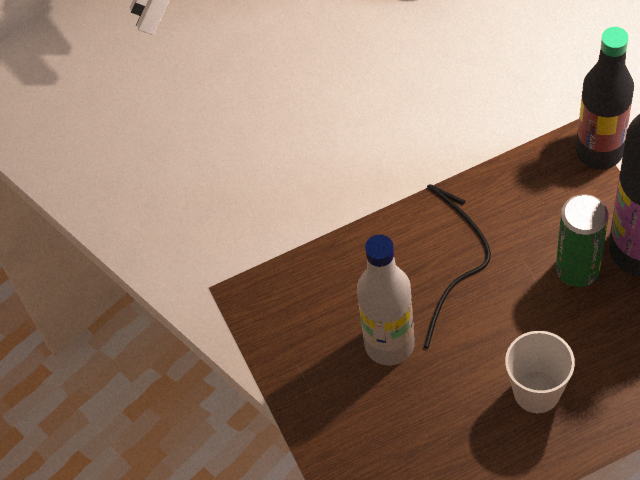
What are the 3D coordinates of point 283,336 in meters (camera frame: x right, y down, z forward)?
(-0.044, 0.116, 1.793)

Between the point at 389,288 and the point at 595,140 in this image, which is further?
the point at 595,140

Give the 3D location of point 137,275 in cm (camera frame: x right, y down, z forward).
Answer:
(-22.7, 4.4, 185.3)

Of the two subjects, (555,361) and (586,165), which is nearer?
(555,361)

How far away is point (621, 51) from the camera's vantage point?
1688mm

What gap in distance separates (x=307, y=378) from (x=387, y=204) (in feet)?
0.841

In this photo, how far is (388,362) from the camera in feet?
5.756

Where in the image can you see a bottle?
(606,104)

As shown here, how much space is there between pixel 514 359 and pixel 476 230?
20.9 centimetres

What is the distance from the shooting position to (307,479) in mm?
1699

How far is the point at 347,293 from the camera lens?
71.43 inches

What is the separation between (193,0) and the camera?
206.6 cm

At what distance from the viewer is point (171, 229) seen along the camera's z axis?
188.3 centimetres

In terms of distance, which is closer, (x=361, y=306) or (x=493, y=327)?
(x=361, y=306)

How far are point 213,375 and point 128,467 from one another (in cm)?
21.9

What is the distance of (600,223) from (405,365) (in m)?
0.284

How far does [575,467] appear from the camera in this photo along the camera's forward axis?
1678mm

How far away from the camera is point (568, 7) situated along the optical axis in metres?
2.003
